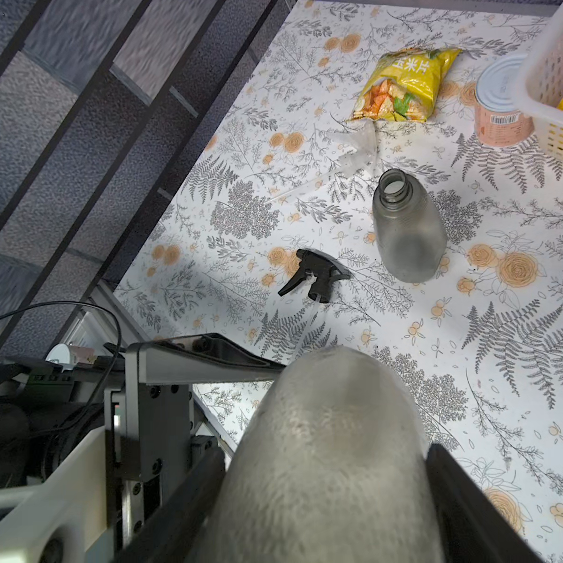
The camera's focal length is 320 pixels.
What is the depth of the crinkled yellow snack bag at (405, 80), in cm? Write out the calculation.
True size ≈ 10.7 cm
Edge pixels: (405, 120), (406, 49)
Size in pixels = sqrt((406 - 405)^2 + (120 - 49)^2) = 71 px
Depth = focal length * true size / size in pixels = 320 * 10.7 / 71 = 48.2 cm
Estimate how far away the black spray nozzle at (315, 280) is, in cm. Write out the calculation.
True size ≈ 6.2 cm
Edge pixels: (309, 296), (326, 256)
Size in pixels = sqrt((326 - 309)^2 + (296 - 256)^2) = 43 px
Depth = focal length * true size / size in pixels = 320 * 6.2 / 43 = 46.1 cm
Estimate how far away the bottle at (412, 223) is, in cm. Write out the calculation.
True size ≈ 6.7 cm
Edge pixels: (376, 233), (440, 217)
Size in pixels = sqrt((440 - 376)^2 + (233 - 217)^2) = 66 px
Depth = focal length * true size / size in pixels = 320 * 6.7 / 66 = 32.5 cm
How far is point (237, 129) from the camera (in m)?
0.63
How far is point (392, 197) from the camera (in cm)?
28.9
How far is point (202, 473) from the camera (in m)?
0.08
